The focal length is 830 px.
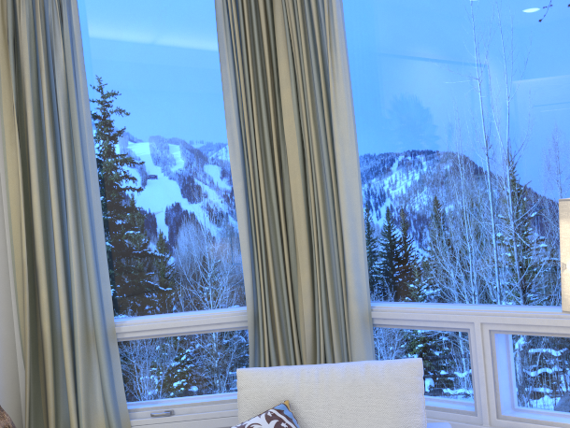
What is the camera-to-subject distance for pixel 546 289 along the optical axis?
2.87 m

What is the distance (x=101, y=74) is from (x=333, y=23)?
1.02 meters

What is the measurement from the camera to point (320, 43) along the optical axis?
3.28 meters

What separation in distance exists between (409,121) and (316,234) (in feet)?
1.93

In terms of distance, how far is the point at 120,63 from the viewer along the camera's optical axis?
3.52 metres

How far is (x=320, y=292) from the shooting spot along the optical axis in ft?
11.1

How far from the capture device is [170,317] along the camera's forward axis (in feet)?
11.5

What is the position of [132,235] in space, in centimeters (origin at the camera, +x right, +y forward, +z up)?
(-66, 353, -9)

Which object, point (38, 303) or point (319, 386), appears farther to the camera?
point (38, 303)

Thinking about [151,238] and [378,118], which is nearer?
[378,118]

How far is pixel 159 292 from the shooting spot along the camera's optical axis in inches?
139

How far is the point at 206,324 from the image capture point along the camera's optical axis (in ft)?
11.5

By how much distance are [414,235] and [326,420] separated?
0.85m

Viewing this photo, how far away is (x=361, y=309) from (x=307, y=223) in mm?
416

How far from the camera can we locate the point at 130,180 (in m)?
3.53

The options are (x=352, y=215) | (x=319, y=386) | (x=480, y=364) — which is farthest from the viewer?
(x=352, y=215)

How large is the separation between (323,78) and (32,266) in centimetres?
143

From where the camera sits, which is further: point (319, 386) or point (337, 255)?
point (337, 255)

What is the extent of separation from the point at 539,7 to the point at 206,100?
1.42m

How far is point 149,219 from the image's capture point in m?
3.53

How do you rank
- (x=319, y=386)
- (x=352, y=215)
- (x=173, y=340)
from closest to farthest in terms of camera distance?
1. (x=319, y=386)
2. (x=352, y=215)
3. (x=173, y=340)

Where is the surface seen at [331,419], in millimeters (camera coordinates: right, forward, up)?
(150, 2706, -667)

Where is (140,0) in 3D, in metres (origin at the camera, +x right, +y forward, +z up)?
(-0.62, 3.52, 0.92)
